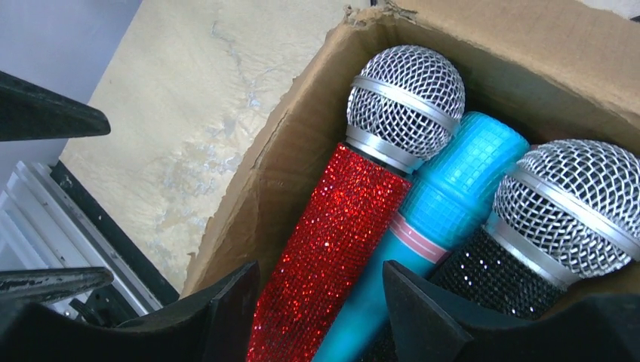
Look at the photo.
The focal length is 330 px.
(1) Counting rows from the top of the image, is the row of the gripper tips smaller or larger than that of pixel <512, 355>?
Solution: Smaller.
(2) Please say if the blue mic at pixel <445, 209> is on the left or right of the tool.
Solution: Right.
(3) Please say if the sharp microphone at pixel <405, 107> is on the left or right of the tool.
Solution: Right.
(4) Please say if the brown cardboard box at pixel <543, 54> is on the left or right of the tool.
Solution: Right.
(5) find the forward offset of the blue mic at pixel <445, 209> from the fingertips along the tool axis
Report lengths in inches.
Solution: 0.7 in.
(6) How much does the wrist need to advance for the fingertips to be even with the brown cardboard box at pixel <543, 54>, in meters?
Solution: 0.029 m.
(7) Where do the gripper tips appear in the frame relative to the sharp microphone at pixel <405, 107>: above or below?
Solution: Below.
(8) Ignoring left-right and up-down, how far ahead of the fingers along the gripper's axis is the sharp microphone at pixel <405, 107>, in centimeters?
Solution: 3.1 cm.
